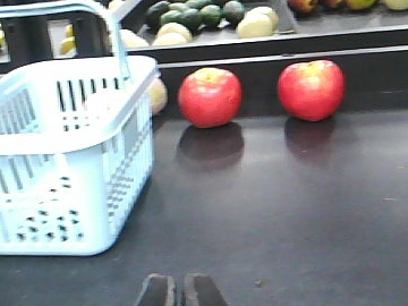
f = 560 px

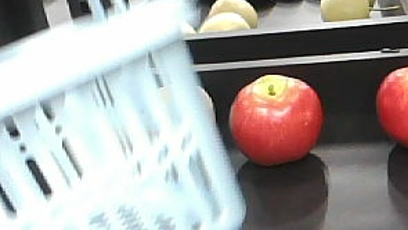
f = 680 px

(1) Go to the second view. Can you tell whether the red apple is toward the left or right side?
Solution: right
